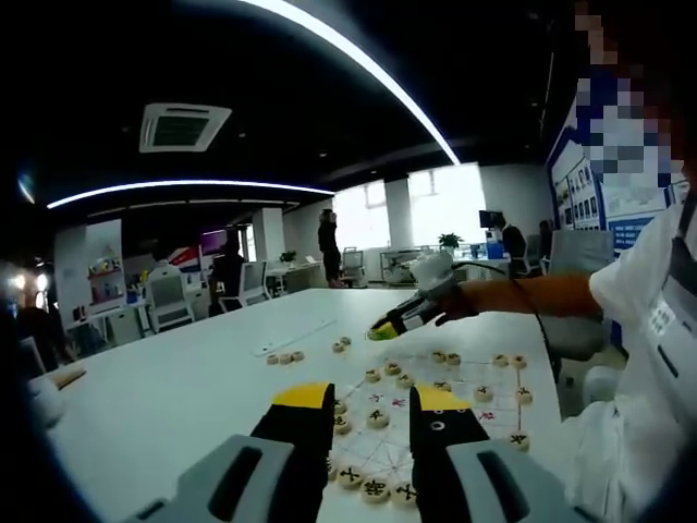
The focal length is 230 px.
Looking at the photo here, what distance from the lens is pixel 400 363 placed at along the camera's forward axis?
1.325ft

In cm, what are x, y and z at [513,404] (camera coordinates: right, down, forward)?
(19.6, 16.3, 22.6)

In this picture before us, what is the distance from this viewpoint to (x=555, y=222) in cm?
314.3

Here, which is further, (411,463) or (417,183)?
(417,183)

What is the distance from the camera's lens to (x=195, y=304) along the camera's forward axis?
89.37 inches

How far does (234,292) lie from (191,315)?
60.4cm

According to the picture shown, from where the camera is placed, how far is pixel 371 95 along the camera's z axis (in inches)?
84.82

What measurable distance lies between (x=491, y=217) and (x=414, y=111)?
2.632m

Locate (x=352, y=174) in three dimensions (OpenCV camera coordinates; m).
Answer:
(-0.306, -2.496, 4.969)

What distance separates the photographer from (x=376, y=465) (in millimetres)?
181

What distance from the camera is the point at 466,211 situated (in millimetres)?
4208

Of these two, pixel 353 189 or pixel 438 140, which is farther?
pixel 353 189

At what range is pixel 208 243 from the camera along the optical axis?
2625 mm

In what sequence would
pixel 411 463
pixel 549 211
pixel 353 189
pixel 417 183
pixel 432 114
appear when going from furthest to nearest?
pixel 353 189 > pixel 417 183 > pixel 549 211 > pixel 432 114 > pixel 411 463

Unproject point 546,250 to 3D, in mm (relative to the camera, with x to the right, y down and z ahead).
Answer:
(2778, -489, 2719)

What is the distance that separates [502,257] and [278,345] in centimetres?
225.1

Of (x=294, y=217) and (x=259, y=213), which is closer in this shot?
(x=259, y=213)

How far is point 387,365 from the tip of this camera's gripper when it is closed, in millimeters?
279

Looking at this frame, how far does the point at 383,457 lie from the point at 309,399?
0.176 meters

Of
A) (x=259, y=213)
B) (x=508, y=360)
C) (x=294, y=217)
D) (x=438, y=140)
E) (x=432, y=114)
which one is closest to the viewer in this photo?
(x=508, y=360)

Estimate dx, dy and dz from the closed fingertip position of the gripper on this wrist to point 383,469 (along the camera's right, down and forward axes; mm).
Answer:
(21, 138, 51)

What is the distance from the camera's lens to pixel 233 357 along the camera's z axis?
0.467m

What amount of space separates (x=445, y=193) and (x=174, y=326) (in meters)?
5.072

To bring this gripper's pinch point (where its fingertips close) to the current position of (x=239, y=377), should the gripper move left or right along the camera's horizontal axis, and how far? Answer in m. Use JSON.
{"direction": "left", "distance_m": 0.247}

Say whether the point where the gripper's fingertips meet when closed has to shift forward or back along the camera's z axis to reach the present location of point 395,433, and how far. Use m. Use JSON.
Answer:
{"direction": "forward", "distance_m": 0.105}

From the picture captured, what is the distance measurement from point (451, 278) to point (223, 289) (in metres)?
2.432

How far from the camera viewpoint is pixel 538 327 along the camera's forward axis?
1.421 ft
